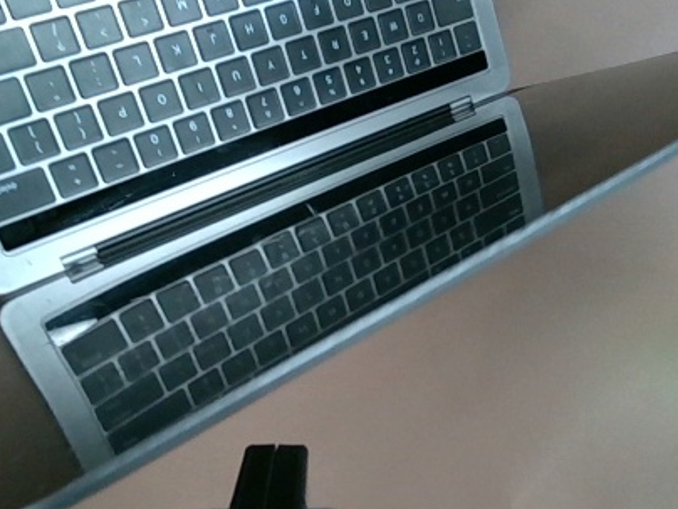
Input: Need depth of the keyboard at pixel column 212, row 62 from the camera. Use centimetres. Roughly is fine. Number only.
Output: 30
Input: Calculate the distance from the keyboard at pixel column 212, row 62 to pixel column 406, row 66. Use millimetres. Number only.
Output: 109
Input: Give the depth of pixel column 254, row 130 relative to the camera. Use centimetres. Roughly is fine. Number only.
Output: 31
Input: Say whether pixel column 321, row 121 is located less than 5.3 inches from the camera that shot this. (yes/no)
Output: no
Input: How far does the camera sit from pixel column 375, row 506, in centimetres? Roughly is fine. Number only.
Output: 38
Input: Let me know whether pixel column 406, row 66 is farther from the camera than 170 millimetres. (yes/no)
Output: yes
